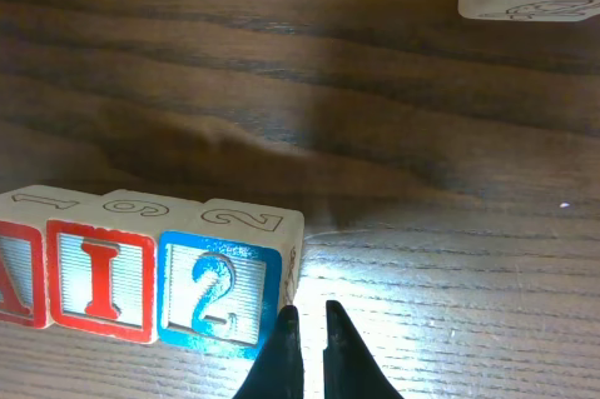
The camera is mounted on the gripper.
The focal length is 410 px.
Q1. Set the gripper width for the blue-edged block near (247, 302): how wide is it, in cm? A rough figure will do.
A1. Roughly 3 centimetres.

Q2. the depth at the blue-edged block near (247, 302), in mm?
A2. Close to 93 millimetres.

